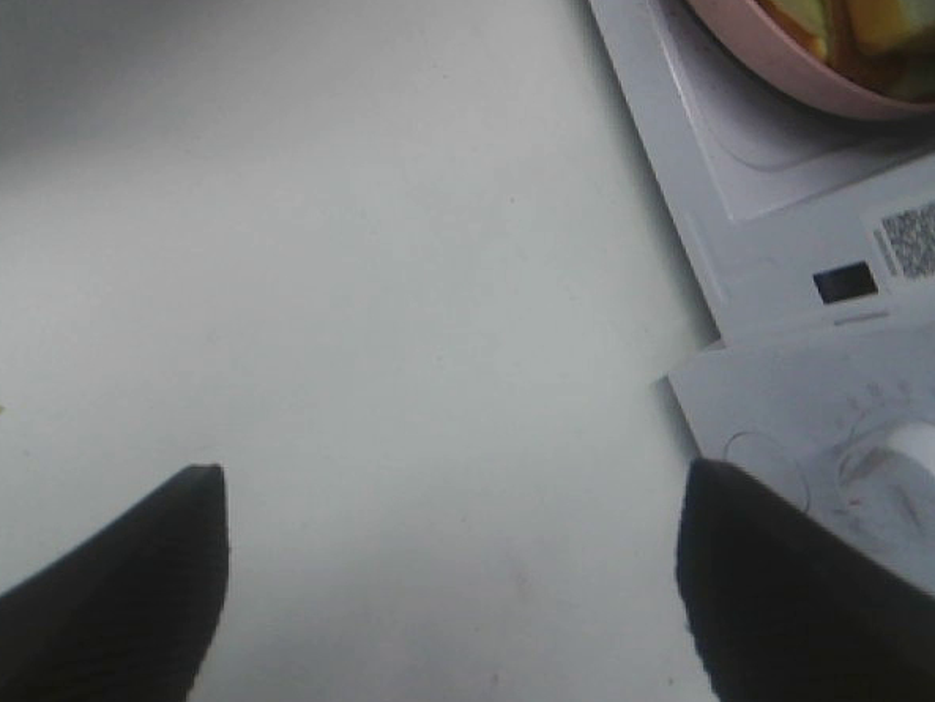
(1) Is 40cm more than the distance from the fingertips to the round button at (899, 475)? (Y/N)
Solution: Y.
